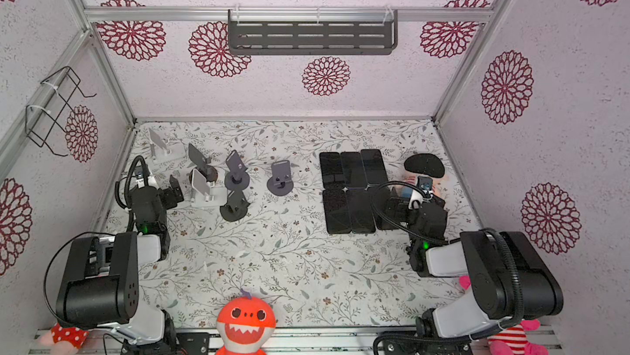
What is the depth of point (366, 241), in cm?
93.2
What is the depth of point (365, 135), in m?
1.192
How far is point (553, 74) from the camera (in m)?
0.779
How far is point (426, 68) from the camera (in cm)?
112.5
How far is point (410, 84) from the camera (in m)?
1.166
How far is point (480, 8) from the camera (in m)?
0.958
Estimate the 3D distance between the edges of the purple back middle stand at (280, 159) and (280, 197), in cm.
13.2
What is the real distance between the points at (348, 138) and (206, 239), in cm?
60.8
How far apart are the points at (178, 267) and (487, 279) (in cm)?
71.1
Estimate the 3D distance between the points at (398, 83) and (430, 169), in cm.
35.3
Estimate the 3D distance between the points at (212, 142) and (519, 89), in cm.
94.6
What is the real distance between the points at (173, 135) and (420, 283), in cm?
91.5
